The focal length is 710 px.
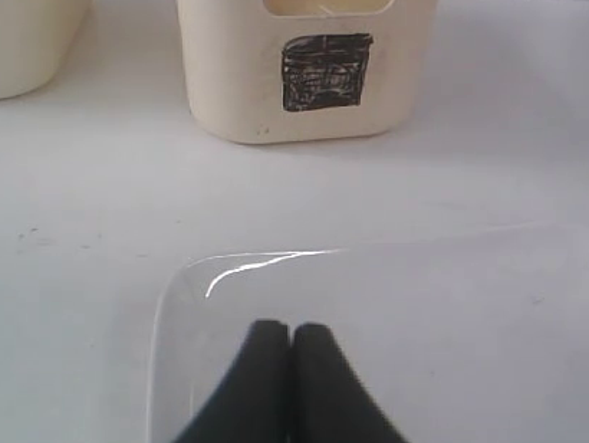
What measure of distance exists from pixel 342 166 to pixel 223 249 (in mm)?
111

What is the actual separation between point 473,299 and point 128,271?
0.598 ft

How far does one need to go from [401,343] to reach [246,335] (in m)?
0.076

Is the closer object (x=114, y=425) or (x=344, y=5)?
(x=114, y=425)

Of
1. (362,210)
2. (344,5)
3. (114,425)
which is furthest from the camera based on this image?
(344,5)

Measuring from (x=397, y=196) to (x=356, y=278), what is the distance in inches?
3.27

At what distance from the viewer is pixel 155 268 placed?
0.385m

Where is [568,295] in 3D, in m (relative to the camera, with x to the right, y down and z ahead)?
(0.141, 0.038, 0.371)

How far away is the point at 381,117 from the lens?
0.477m

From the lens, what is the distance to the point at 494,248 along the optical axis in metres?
0.392

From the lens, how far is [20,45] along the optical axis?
1.618ft

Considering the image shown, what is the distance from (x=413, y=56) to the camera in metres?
0.445

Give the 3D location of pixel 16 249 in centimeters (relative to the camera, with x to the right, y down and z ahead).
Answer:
(-15.4, 1.5, 39.4)

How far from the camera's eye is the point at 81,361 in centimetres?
33.4

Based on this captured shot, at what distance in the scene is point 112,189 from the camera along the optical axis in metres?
0.440

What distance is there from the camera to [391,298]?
14.49 inches

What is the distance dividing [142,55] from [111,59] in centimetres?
2.6

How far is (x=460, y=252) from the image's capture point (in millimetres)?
389

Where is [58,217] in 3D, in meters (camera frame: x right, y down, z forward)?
(-0.139, -0.002, 0.417)

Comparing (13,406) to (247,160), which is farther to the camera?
(247,160)

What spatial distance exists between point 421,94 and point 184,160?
196 millimetres

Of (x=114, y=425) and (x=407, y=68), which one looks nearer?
(x=114, y=425)

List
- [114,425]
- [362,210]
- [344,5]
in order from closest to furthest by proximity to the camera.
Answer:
[114,425], [362,210], [344,5]
